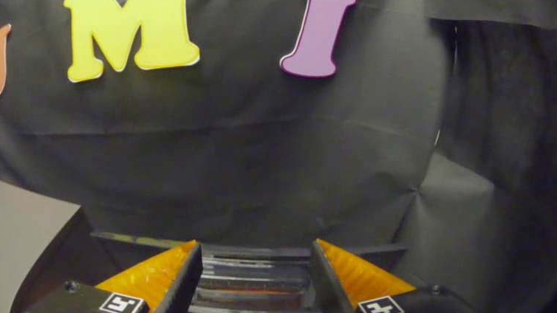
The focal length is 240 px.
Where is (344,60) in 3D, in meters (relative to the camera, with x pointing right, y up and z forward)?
(0.160, 0.259, 0.520)

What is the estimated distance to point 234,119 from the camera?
55.6 cm

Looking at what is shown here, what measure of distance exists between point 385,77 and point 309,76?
198 millimetres

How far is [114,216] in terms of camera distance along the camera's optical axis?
64.4 centimetres

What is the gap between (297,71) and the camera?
519 mm

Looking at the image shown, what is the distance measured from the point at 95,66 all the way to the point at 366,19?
658mm

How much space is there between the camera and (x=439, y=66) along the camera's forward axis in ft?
1.664

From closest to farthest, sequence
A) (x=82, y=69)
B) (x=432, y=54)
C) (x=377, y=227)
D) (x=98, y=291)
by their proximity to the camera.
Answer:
(x=98, y=291) < (x=82, y=69) < (x=432, y=54) < (x=377, y=227)

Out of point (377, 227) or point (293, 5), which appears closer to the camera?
point (293, 5)

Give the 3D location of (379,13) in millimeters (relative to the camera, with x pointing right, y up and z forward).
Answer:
(254, 400, 456)

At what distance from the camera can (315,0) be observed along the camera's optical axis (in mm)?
427

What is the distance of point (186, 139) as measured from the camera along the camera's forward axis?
56.0 cm

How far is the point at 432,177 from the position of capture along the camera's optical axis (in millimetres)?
629

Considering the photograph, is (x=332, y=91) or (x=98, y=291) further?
(x=332, y=91)

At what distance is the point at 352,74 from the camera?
1.760 ft

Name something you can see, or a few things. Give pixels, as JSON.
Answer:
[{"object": "raised lid", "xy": [257, 271]}]

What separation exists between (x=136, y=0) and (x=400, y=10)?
62.6 centimetres

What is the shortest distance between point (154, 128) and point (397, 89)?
2.034 ft
